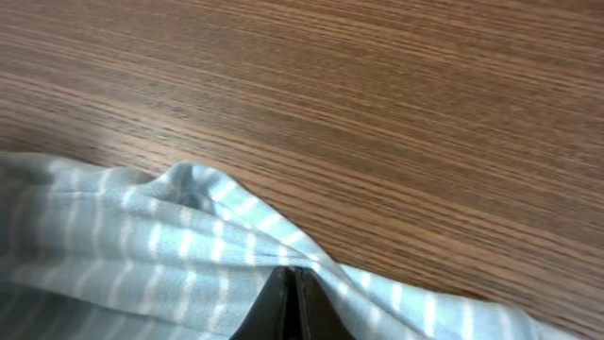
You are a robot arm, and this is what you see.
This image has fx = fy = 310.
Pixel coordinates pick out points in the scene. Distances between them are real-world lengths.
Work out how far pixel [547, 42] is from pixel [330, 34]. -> 8.7 cm
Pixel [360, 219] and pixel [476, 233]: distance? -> 3.9 cm
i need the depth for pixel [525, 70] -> 11.8 cm
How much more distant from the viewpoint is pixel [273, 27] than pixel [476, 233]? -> 3.3 cm
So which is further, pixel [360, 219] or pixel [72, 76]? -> pixel [72, 76]
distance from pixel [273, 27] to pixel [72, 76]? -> 9.5 cm
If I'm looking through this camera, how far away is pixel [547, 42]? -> 12.1 cm
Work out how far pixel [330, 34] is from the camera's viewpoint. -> 13.2 cm
